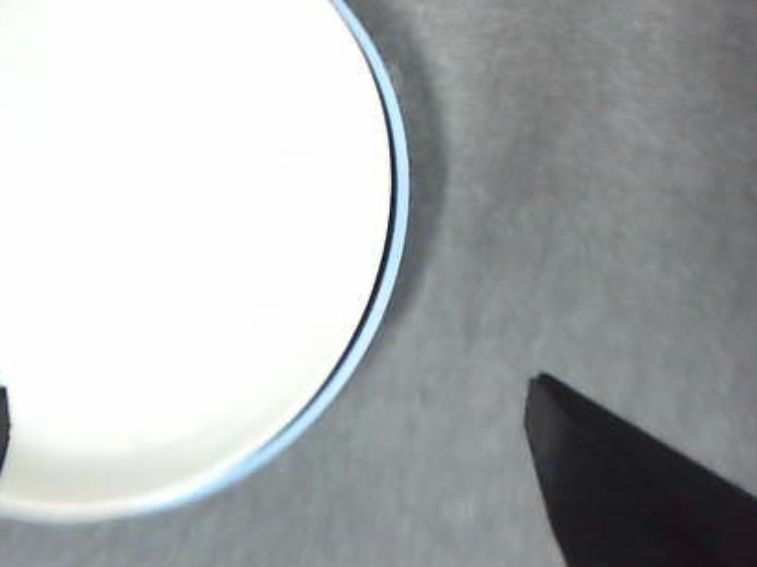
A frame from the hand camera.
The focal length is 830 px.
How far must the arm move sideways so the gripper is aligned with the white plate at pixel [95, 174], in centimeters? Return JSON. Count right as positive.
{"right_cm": -6.4}
